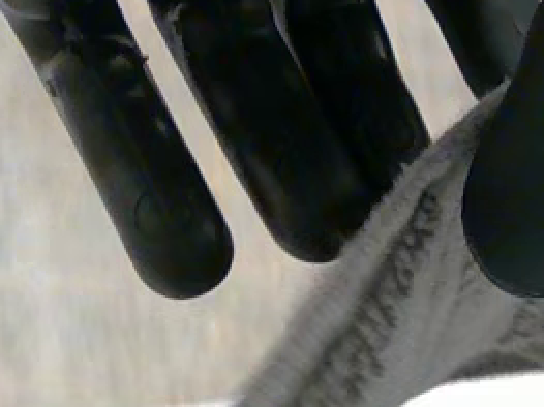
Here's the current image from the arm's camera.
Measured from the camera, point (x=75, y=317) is 681 millimetres away.
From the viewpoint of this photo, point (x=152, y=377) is 686 millimetres away.
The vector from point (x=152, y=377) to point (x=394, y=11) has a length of 354 millimetres.
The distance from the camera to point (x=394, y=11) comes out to 639 millimetres.
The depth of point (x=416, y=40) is 641 millimetres.
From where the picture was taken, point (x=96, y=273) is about 675 millimetres away.
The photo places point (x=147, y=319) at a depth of 679 millimetres.
